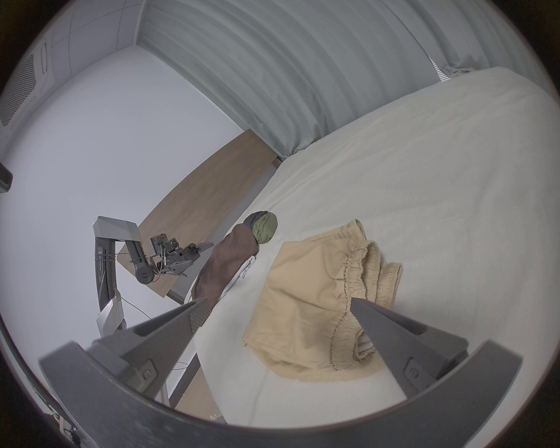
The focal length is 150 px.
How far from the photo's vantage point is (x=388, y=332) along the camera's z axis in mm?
51

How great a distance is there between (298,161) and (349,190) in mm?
719

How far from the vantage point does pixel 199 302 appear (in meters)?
0.08

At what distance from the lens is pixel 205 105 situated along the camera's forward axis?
1.12 metres

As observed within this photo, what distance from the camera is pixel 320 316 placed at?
0.18m

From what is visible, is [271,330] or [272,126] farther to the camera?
[272,126]

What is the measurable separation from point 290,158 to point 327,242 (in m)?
1.22

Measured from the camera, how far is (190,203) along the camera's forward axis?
92.8 cm

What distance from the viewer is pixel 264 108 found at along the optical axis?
109.8cm

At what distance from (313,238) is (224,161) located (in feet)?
3.51

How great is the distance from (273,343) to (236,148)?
4.402ft

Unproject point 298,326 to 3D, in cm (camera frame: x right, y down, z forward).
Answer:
(2.6, 13.7, 18.0)

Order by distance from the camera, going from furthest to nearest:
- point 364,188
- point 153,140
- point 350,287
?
point 153,140
point 364,188
point 350,287

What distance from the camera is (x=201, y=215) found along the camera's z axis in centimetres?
95.7

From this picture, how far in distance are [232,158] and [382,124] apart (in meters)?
1.06

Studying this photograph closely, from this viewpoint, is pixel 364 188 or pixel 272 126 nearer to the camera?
pixel 364 188

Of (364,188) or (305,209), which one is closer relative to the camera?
(364,188)

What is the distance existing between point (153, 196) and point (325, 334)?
117.1 centimetres

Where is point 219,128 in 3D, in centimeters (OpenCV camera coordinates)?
(-54.6, -88.3, 118.9)

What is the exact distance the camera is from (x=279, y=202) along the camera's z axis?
699 millimetres

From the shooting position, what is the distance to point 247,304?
36.5 cm

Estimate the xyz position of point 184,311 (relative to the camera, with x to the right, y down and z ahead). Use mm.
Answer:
(-50, 46, 65)

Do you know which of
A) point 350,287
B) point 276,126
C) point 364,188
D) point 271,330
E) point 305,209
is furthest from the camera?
point 276,126
